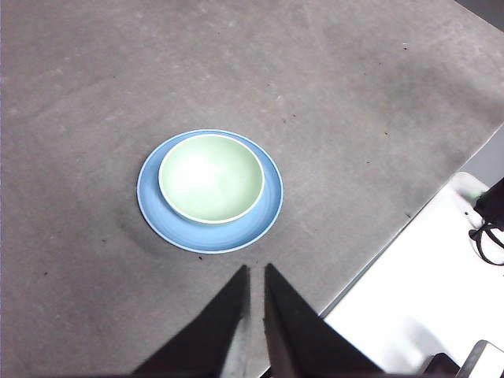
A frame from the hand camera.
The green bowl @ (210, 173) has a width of 147 millimetres.
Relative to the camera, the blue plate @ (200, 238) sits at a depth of 474 millimetres.
